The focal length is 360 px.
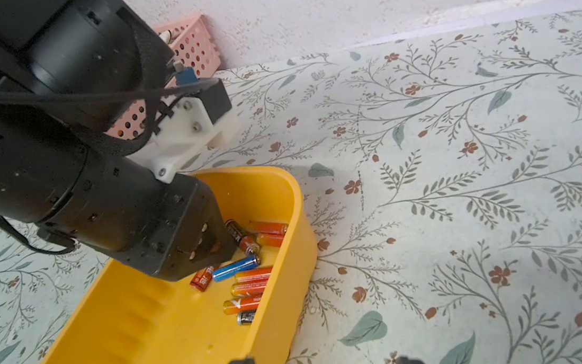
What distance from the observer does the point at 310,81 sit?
48.5 cm

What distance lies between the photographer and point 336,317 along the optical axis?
260 mm

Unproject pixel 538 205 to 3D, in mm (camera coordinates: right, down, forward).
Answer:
(180, 16, 241)

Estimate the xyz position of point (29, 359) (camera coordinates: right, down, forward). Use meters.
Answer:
(-0.257, 0.164, 0.381)

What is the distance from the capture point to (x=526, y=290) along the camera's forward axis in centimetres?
21.2

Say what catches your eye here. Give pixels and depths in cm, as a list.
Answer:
- batteries [250,276]: 30.5 cm

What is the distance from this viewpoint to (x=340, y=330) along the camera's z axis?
0.829 feet

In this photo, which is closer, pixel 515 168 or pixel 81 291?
pixel 515 168

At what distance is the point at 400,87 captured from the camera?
393 mm

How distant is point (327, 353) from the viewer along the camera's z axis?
0.247 meters

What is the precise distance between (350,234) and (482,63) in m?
0.228

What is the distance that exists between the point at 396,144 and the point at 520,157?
4.24 inches

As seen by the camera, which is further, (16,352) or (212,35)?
(212,35)

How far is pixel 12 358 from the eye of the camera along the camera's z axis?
1.289 ft

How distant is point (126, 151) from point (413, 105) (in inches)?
10.82

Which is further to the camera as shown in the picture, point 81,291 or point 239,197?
point 81,291

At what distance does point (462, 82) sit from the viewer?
35.4cm

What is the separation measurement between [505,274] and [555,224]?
0.049 meters
